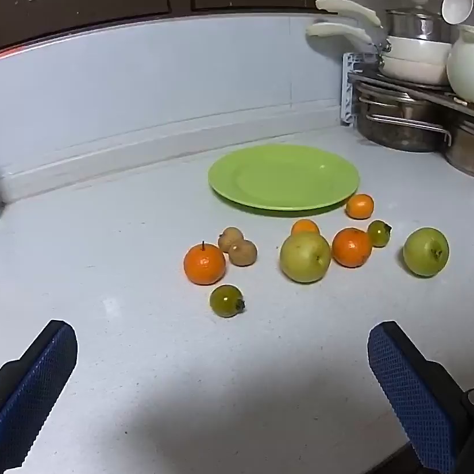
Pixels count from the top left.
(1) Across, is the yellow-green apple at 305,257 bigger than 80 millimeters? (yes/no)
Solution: no
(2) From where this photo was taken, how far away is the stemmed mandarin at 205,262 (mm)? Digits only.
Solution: 331
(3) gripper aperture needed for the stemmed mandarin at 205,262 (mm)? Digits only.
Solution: 41
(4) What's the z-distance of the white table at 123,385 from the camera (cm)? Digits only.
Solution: 25
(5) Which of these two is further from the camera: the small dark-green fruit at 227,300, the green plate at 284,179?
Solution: green plate
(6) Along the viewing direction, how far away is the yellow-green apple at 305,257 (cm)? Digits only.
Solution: 31
